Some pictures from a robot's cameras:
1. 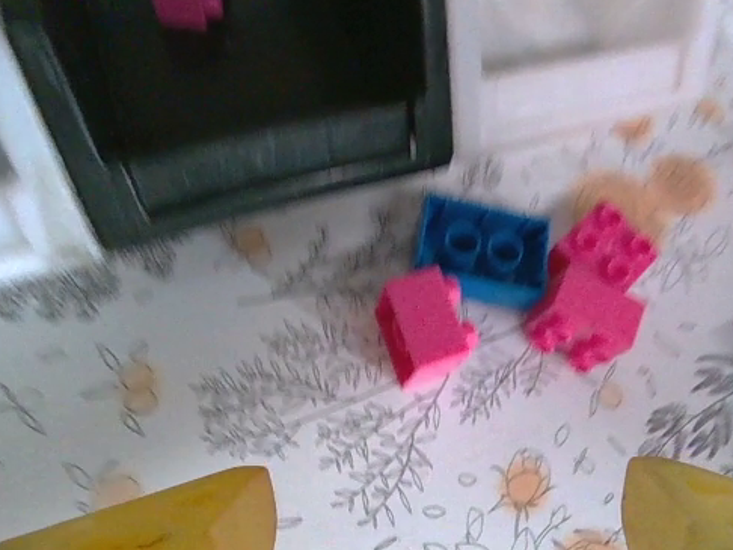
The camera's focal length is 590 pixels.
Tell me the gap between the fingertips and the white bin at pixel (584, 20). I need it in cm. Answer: 26.8
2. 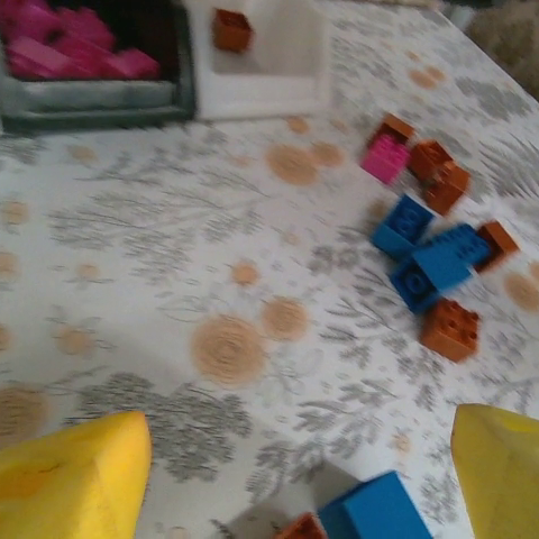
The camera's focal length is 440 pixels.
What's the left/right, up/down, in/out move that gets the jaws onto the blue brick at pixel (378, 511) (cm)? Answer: right: 3.6 / down: 10.5 / forward: 5.5
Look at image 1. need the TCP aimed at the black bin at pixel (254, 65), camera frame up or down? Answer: up
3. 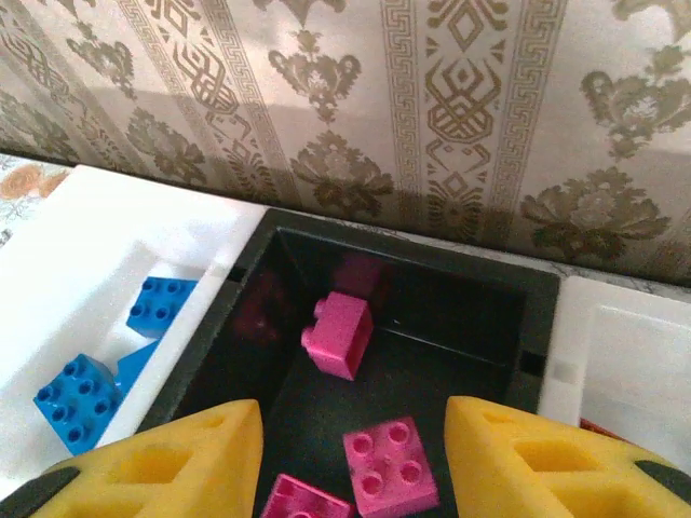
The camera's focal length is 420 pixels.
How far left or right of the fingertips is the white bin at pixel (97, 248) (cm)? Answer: left: 14.1
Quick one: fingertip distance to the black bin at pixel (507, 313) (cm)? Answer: 9.1
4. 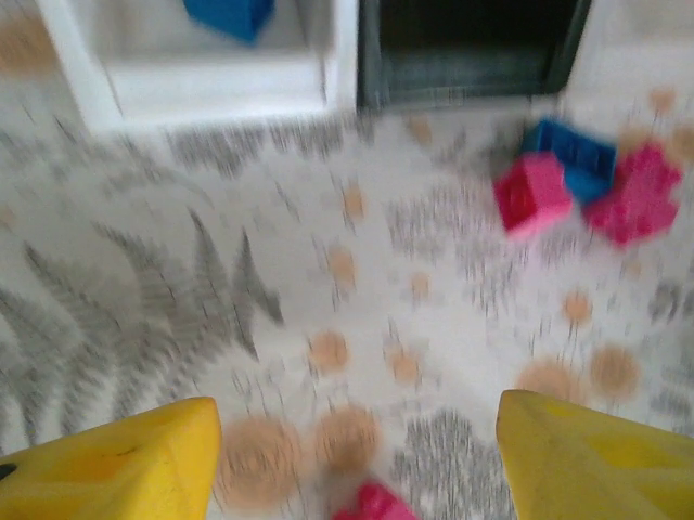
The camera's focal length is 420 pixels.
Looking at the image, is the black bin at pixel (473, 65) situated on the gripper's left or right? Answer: right
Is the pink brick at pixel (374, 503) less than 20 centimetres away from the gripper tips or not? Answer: Yes
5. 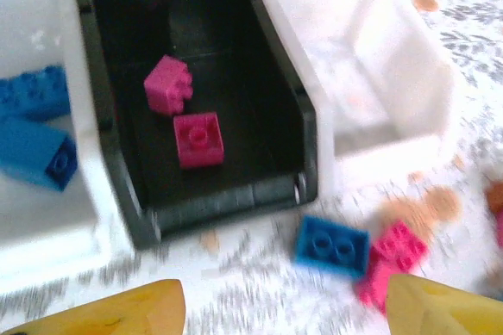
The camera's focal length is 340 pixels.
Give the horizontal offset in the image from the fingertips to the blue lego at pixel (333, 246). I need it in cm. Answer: right: 3.5
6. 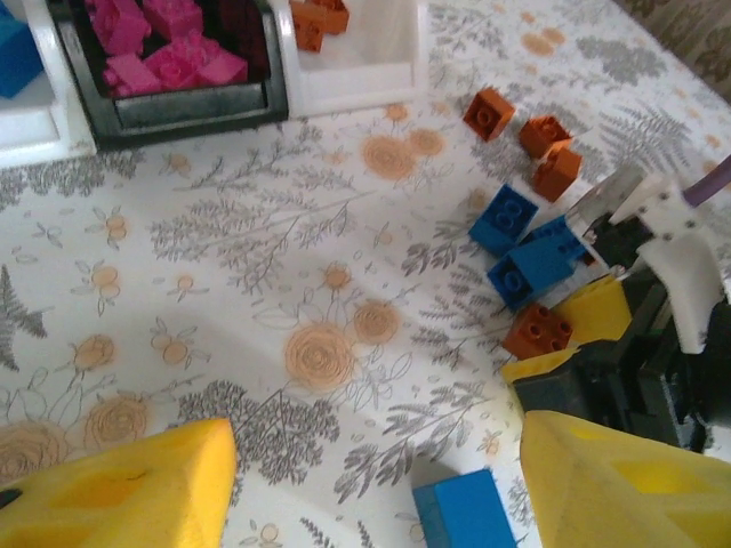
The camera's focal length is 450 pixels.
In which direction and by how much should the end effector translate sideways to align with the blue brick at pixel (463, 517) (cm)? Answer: right: 4.1
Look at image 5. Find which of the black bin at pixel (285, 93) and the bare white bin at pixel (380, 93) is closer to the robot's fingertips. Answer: black bin
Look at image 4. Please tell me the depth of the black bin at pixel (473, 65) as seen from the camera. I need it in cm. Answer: 21.3
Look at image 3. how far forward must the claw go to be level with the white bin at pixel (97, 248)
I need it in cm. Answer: 14.8
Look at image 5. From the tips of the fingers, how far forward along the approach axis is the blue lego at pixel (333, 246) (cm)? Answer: 11.5
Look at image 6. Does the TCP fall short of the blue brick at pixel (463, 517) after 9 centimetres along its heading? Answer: No
